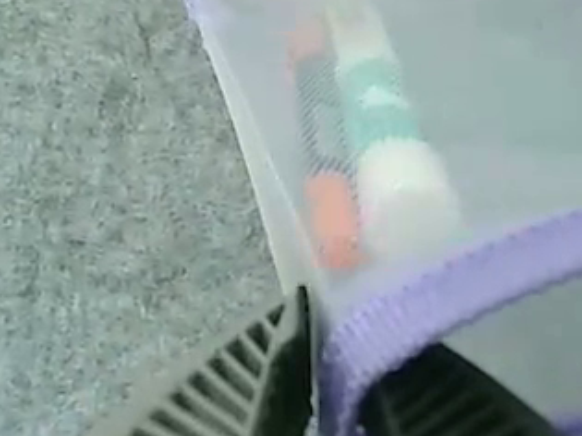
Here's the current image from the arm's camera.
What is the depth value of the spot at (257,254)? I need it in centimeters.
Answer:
28.5 cm
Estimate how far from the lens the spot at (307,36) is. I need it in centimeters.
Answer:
24.1 cm
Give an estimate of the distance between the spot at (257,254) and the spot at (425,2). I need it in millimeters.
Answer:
100 mm
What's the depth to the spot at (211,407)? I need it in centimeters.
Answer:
10.5 cm
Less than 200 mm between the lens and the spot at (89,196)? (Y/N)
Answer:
N
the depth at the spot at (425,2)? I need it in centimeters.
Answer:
26.4 cm
